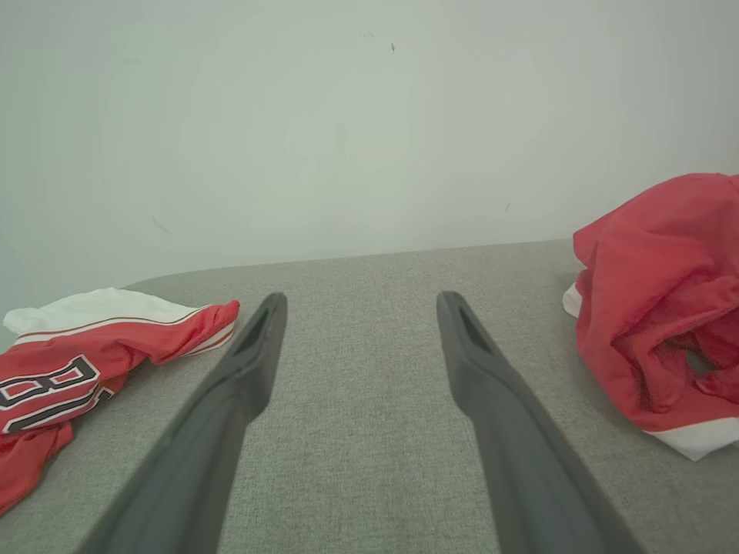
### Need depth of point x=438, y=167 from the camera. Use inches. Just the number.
24.1

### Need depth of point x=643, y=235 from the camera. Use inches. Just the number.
10.2

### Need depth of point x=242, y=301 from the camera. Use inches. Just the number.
15.5

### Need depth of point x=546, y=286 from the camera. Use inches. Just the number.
14.5

